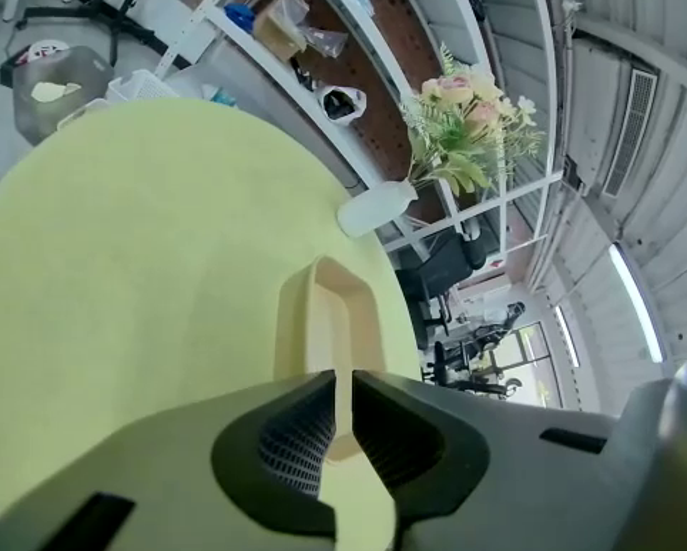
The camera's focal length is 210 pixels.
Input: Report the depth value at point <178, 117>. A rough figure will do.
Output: 15 centimetres.
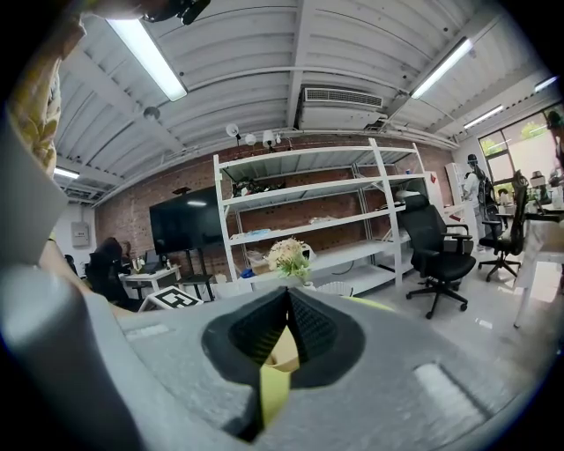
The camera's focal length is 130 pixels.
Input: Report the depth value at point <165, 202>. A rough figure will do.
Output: 159 centimetres.
